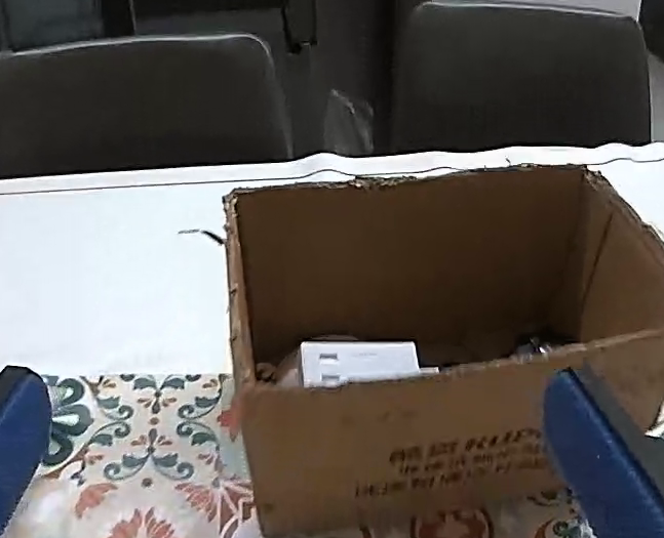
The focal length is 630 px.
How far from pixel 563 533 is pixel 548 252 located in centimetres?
18.9

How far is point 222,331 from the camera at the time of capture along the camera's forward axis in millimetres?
483

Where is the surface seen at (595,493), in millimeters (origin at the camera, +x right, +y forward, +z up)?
(45, 96, -39)

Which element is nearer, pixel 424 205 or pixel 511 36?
pixel 424 205

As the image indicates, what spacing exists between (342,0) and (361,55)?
0.559 feet

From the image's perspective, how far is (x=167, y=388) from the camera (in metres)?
0.438

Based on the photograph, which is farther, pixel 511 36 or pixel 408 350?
pixel 511 36

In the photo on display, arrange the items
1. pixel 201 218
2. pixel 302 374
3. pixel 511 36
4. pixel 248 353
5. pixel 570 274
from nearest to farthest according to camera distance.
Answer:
1. pixel 248 353
2. pixel 302 374
3. pixel 570 274
4. pixel 201 218
5. pixel 511 36

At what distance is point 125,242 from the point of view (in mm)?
569

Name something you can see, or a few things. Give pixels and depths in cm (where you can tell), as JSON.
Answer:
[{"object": "box", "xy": [459, 341], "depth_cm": 46.0}, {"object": "white adapter", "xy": [356, 367]}]

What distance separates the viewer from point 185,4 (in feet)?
10.155

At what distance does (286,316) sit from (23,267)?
0.280m

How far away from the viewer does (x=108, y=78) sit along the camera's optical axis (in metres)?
0.685

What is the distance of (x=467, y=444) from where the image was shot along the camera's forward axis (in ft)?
0.981

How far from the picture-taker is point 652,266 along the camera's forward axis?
323 mm

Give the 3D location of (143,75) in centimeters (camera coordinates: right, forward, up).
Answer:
(-22.0, 68.8, 22.4)

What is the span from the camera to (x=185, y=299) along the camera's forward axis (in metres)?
0.510

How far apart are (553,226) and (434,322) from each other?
0.109 meters
